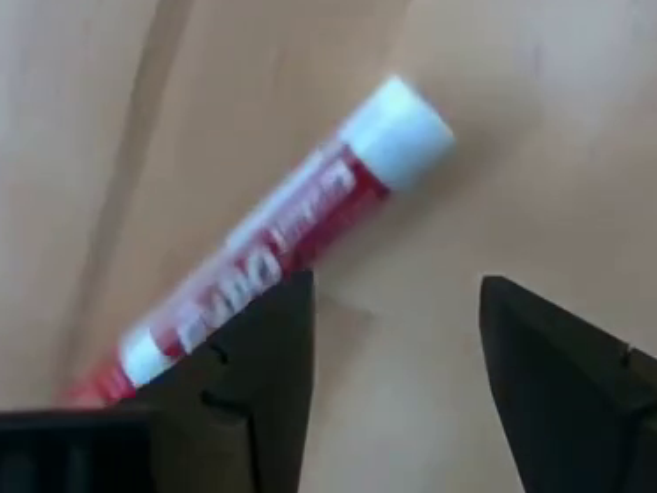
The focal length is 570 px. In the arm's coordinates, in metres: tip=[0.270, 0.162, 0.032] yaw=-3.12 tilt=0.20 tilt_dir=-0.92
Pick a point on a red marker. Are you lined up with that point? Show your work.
Red marker: at (286, 236)
Going straight down, the gripper lands at: (408, 261)
Error right in the image ≈ -0.025 m
Error up in the image ≈ 0.010 m
Image right, in the arm's axes = (cos(yaw), sin(yaw)) = (cos(-3.12), sin(-3.12)) = (-1.000, -0.022)
Image up, in the arm's axes = (-sin(yaw), cos(yaw)) = (0.022, -1.000)
Move = error right × image right + error up × image up = -0.025 × (-1.000, -0.022) + 0.010 × (0.022, -1.000) = (0.025, -0.009) m
Goal = tip + move = (0.270, 0.162) + (0.025, -0.009) = (0.295, 0.153) m
Distance to move = √(0.025² + (-0.009)²) = 0.027 m
Lined up (within 0.02 m)? 0.027 ≥ 0.02, so no
